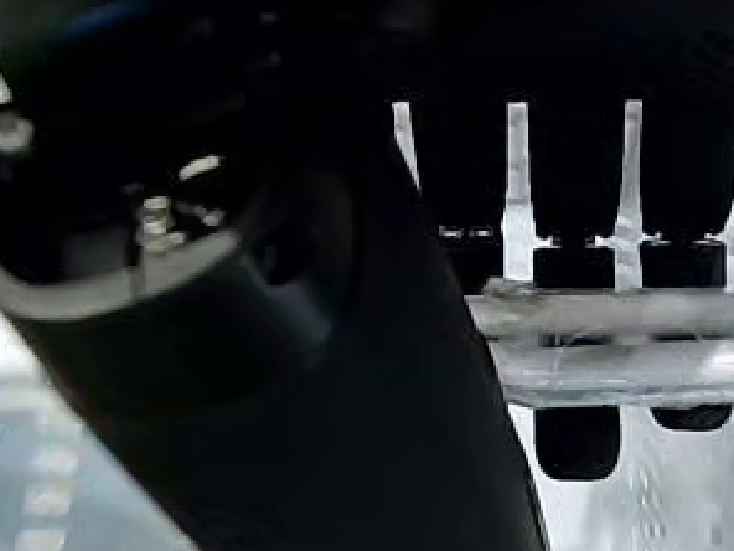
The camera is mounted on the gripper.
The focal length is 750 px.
Which sits further from the lens, pixel (571, 376) or pixel (209, 209)? Of pixel (209, 209) and pixel (571, 376), the one sitting further away is pixel (571, 376).
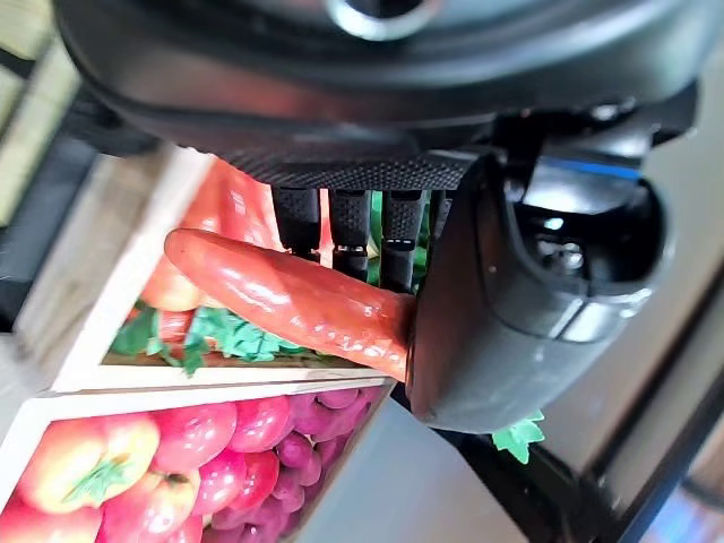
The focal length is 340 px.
Which sits further from the lens, pixel (333, 337) or pixel (566, 295)? Of pixel (566, 295) and pixel (333, 337), the one sitting further away is pixel (333, 337).
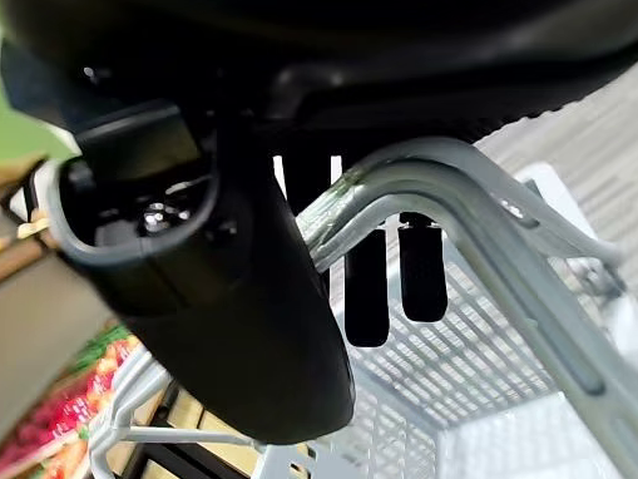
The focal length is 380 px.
Which sits further from the lens, pixel (141, 305) or pixel (602, 458)? Of pixel (602, 458) and pixel (141, 305), the one sitting further away is pixel (602, 458).
